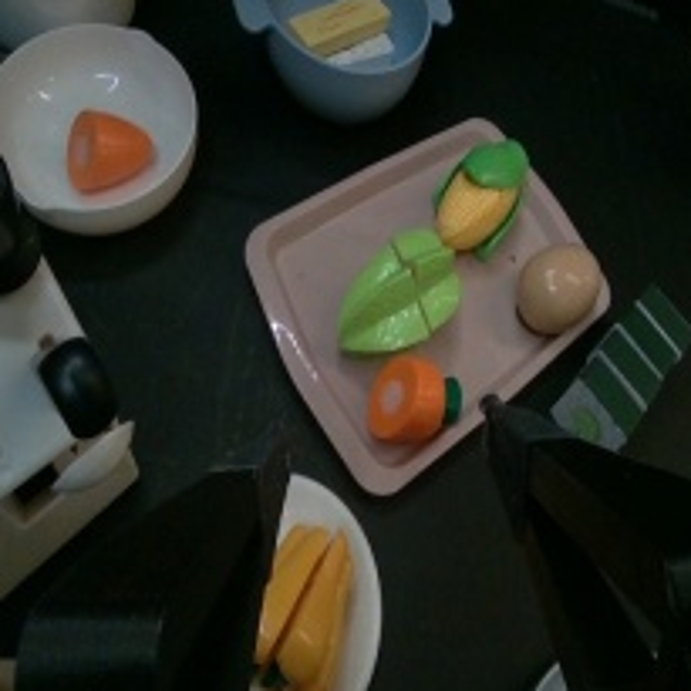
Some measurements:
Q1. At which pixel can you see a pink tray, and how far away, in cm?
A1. (301, 261), 38.2 centimetres

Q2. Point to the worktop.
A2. (669, 173)

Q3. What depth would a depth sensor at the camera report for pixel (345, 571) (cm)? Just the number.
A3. 27.1

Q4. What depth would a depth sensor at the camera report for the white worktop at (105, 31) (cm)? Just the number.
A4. No white worktop in view.

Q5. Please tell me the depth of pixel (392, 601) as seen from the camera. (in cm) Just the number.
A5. 29.7

